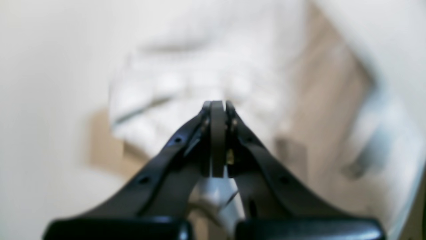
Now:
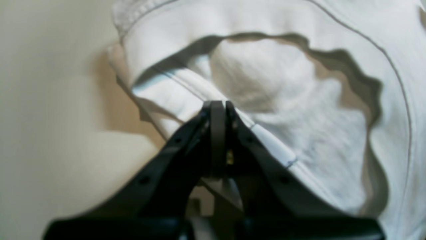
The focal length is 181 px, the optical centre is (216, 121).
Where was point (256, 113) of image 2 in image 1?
hidden
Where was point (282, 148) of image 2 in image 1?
hidden
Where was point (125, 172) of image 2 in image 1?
hidden
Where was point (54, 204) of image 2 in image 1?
hidden
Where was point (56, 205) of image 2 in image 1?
hidden
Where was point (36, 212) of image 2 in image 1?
hidden
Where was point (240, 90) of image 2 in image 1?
hidden
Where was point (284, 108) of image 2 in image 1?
hidden
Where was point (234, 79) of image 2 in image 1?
hidden
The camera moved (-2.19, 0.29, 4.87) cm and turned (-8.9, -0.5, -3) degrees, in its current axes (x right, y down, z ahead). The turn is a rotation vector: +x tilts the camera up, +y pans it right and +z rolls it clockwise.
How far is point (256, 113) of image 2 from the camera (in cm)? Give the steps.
Same point in image 1: hidden, so can't triangulate
Estimated depth ≈ 12.5 cm
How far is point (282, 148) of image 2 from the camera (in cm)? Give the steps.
Same point in image 1: hidden, so can't triangulate
Estimated depth ≈ 11.9 cm
